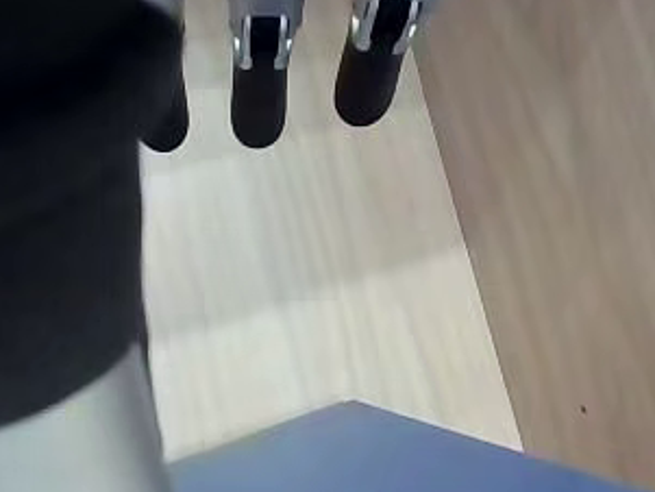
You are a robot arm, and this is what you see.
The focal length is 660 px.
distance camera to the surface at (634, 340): 31.3 cm
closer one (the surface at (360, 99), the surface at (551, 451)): the surface at (360, 99)
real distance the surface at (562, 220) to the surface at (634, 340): 5.9 cm
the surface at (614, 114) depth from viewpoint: 29.5 cm
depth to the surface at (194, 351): 30.9 cm
